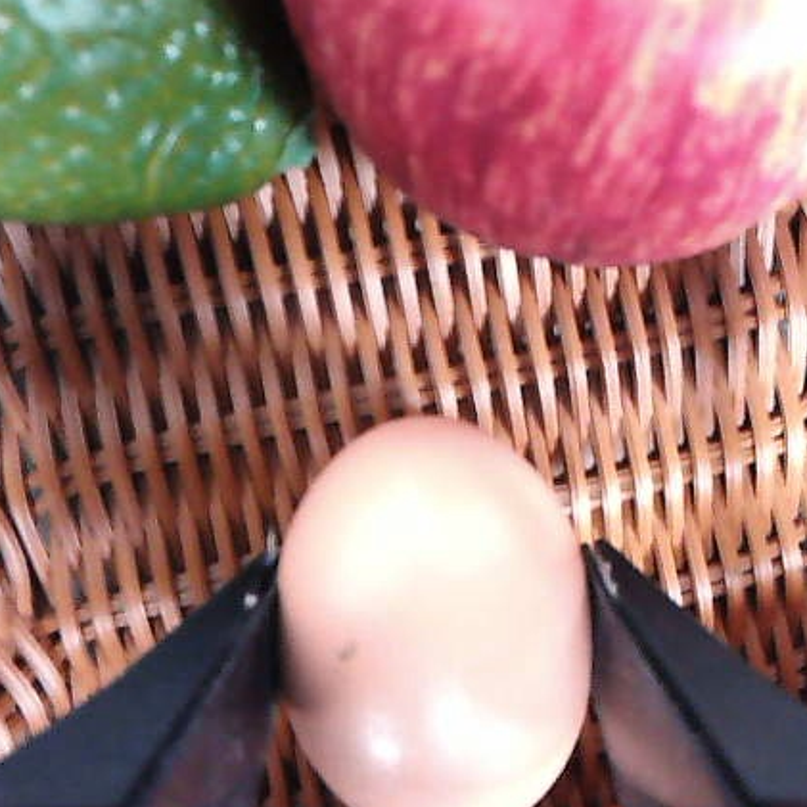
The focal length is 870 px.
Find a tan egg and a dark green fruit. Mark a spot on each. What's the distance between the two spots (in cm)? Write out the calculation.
Tan egg: pixel (438, 643), depth ≈ 9.9 cm
Dark green fruit: pixel (54, 64), depth ≈ 8.4 cm
Offset across the image ≈ 7.1 cm
Depth offset = 9.9 - 8.4 = 1.5 cm
Straight-line distance = sqrt(offset across the image^2 + depth offset^2) = sqrt(7.1^2 + 1.5^2) = 7.3 cm
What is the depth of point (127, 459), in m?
0.138
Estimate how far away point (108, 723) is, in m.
0.081
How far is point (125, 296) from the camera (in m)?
0.133
